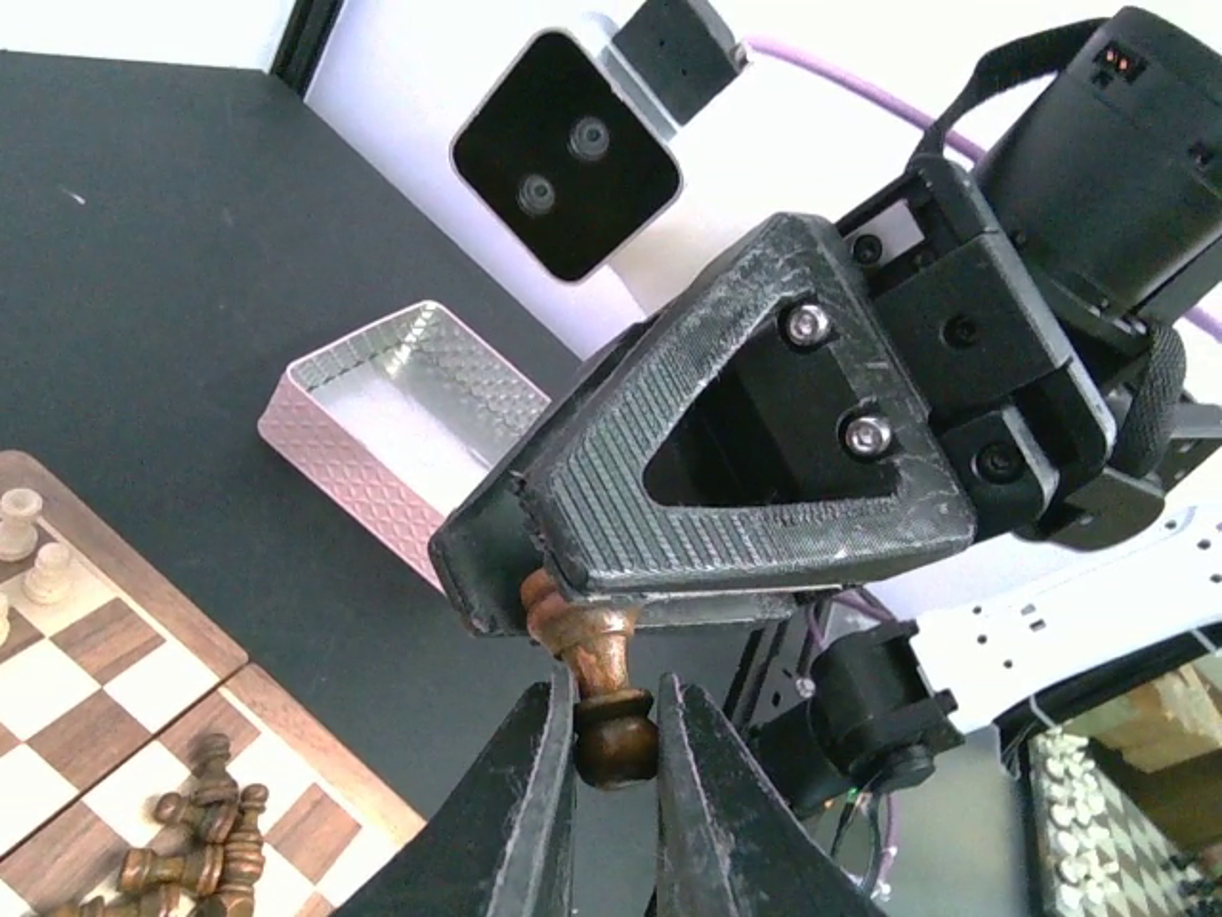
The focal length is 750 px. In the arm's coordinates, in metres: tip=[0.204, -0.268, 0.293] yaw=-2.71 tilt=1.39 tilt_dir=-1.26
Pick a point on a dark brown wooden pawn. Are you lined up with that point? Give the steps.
Dark brown wooden pawn: pixel (193, 870)
Going straight down, the gripper lands at: (618, 722)
Offset right in the picture ≈ -0.018 m
Offset up in the picture ≈ 0.062 m, after correcting for the viewing angle (in raw pixels, the point is below the landing spot)
Picture right, in the arm's axes = (cos(yaw), sin(yaw)) = (cos(-2.71), sin(-2.71)) = (-0.908, -0.418)
Picture up, in the arm's axes = (-sin(yaw), cos(yaw)) = (0.418, -0.908)
Move = offset right * picture right + offset up * picture up = -0.018 * (-0.908, -0.418) + 0.062 * (0.418, -0.908) = (0.042, -0.049) m
Target = tip + move = (0.204, -0.268) + (0.042, -0.049) = (0.246, -0.317) m
Length of the move = sqrt(0.042^2 + (-0.049)^2) = 0.065 m
Lined up (within 0.02 m)? 0.065 >= 0.02, so no
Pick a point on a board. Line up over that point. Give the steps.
Board: pixel (121, 673)
Going straight down, the gripper lands at: (618, 722)
Offset right in the picture ≈ -0.074 m
Offset up in the picture ≈ 0.128 m
Picture right, in the arm's axes = (cos(yaw), sin(yaw)) = (cos(-2.71), sin(-2.71)) = (-0.908, -0.418)
Picture up, in the arm's axes = (-sin(yaw), cos(yaw)) = (0.418, -0.908)
Move = offset right * picture right + offset up * picture up = -0.074 * (-0.908, -0.418) + 0.128 * (0.418, -0.908) = (0.121, -0.085) m
Target = tip + move = (0.204, -0.268) + (0.121, -0.085) = (0.325, -0.353) m
Length of the move = sqrt(0.121^2 + (-0.085)^2) = 0.148 m
Already lined up (within 0.02 m)? 0.148 >= 0.02, so no
